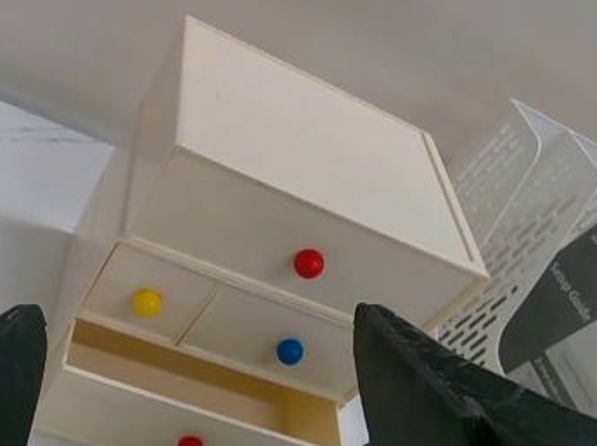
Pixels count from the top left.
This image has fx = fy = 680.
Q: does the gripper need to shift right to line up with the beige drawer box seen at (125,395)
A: No
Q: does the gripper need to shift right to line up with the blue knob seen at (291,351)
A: Yes
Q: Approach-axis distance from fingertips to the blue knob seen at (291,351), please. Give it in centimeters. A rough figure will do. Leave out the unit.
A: 16
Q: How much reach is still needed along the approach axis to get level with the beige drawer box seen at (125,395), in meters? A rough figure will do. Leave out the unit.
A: 0.12
